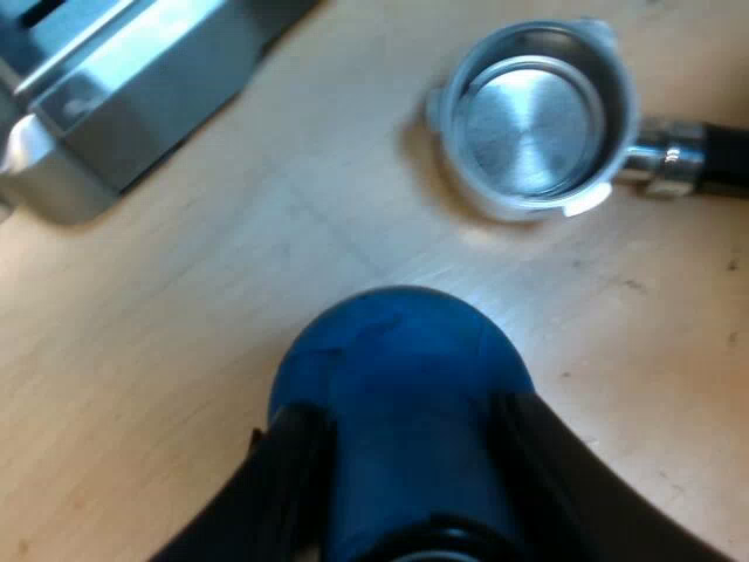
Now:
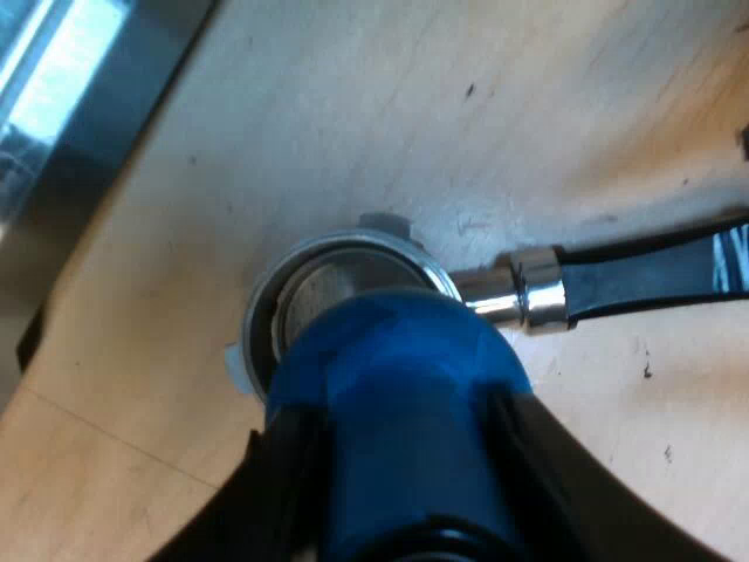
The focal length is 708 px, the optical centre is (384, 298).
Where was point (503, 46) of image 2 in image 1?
out of view
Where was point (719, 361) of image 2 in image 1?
out of view
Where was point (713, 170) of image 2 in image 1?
out of view
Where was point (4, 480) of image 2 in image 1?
[189, 186]
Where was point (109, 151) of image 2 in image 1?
out of view
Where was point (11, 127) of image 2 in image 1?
out of view
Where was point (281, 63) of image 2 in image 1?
out of view
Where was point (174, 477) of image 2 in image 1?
[329, 231]
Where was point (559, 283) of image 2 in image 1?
[700, 154]
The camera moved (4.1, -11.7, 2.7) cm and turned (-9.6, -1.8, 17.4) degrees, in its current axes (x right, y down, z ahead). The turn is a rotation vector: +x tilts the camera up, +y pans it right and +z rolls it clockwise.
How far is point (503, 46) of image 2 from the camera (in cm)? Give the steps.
In image 1: out of view, so can't triangulate
Depth by eye: about 22.5 cm
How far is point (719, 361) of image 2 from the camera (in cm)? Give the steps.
In image 1: out of view, so can't triangulate
Depth by eye: about 22.8 cm
